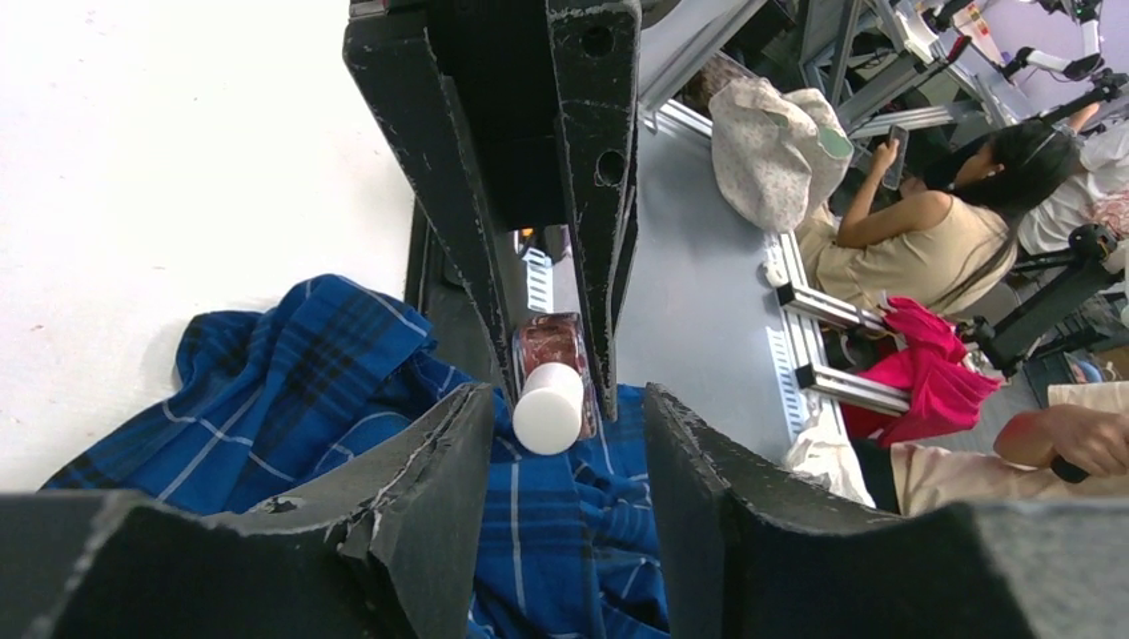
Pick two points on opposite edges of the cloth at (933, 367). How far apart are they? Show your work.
Actual size ≈ 18.3 cm
Opposite edges: (901, 441), (951, 328)
Size in pixels = sqrt((951 - 901)^2 + (441 - 328)^2) = 124 px
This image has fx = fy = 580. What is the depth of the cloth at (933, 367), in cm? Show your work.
Distance from the camera = focal length * actual size / size in pixels = 580 * 18.3 / 124 = 85.6 cm
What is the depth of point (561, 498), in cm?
32.8
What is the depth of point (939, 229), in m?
1.292
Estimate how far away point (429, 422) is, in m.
0.110
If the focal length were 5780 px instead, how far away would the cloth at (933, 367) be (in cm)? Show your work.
Distance from the camera = focal length * actual size / size in pixels = 5780 * 18.3 / 124 = 853.0 cm
